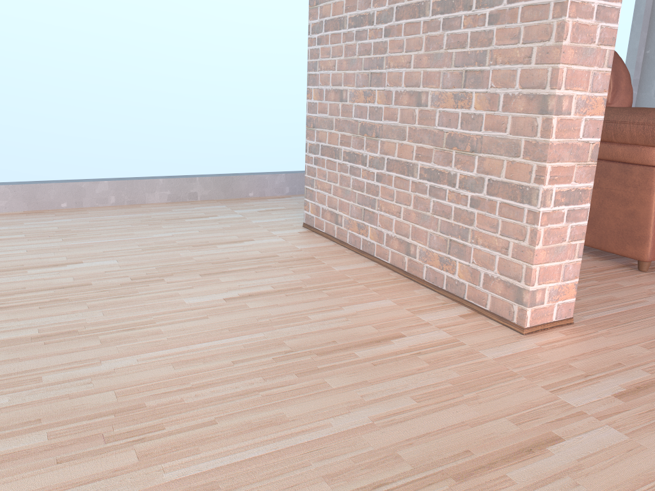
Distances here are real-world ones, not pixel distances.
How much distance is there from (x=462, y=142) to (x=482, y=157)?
10 cm

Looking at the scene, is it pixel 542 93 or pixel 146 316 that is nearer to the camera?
pixel 542 93

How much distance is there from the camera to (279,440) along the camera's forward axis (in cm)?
108

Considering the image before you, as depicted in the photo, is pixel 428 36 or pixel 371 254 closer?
pixel 428 36

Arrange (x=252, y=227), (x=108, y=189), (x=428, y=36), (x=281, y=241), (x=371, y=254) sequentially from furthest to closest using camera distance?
(x=108, y=189), (x=252, y=227), (x=281, y=241), (x=371, y=254), (x=428, y=36)

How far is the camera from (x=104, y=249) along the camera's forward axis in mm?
2285

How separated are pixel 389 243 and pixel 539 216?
0.72 metres

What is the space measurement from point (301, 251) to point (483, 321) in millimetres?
902

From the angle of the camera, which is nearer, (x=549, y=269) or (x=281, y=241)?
(x=549, y=269)

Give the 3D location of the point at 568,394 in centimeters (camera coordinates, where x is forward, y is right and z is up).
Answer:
(129, 55, -34)

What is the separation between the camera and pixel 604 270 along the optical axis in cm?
224

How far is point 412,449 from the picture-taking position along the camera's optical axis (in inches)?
42.0

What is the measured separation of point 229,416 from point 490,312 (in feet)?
2.94

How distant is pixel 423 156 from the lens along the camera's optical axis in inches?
75.7

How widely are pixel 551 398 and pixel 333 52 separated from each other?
1.67 meters

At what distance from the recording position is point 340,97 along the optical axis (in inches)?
93.0

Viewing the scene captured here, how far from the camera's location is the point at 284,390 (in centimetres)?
126

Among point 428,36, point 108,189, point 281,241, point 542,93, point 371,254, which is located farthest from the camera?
point 108,189

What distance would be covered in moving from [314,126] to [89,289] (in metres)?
1.24

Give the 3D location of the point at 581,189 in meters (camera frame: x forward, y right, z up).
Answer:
(1.57, 0.70, 0.15)

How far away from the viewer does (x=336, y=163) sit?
8.04 ft

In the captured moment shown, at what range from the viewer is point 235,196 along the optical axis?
345cm

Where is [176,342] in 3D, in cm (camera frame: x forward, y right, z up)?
(148, -39, -25)
